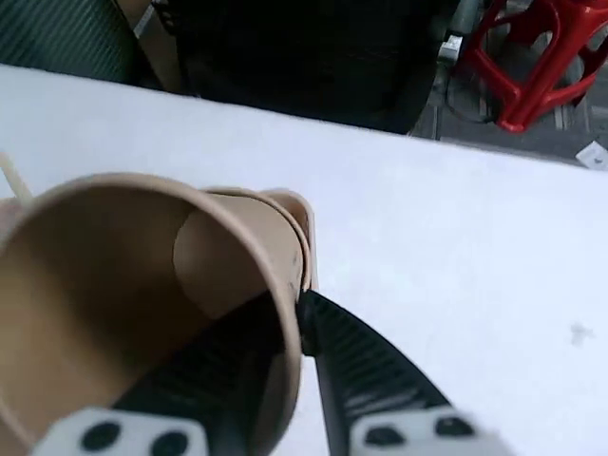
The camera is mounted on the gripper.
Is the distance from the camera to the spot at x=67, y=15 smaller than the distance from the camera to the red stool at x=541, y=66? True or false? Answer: true
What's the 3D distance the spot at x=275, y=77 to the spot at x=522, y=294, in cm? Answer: It comes to 52.5 centimeters.
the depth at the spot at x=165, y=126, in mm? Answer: 404 millimeters from the camera.
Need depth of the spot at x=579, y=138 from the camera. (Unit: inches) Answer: The depth is 49.7 inches.
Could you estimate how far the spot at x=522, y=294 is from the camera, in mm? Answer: Around 351 millimeters.
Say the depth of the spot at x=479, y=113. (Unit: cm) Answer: Roughly 128.1 centimeters from the viewpoint.
